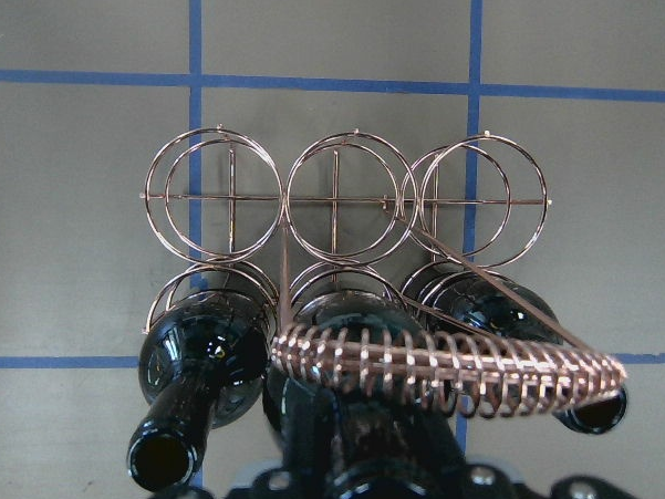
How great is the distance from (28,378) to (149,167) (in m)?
0.209

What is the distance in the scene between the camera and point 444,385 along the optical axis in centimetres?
13.1

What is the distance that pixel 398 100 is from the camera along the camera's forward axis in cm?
43.3

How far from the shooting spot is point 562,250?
0.458 metres

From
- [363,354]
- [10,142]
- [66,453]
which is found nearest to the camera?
[363,354]

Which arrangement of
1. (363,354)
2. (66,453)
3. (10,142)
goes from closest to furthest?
(363,354), (10,142), (66,453)

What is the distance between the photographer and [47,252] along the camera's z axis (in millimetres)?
425

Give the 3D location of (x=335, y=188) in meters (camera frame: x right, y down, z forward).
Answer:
(0.003, -0.052, 0.433)

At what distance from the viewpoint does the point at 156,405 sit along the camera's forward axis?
0.685ft

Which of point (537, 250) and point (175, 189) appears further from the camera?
point (537, 250)

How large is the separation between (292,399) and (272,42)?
33.9 centimetres

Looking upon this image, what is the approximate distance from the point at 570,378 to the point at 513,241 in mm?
342

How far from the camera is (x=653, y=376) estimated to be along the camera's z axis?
0.477 metres

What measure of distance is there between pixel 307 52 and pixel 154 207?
18.2cm

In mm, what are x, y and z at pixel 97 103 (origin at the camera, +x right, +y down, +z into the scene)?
(-192, -119, 415)

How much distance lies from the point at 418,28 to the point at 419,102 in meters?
0.061

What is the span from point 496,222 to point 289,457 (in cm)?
37.0

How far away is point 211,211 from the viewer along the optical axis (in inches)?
16.99

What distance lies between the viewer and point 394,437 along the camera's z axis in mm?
128

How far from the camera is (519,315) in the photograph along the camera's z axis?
29.7cm

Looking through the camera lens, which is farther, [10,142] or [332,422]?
[10,142]

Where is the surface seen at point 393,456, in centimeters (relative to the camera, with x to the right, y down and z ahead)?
(1.4, 4.9, 12.1)

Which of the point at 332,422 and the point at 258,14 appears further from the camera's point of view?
the point at 258,14
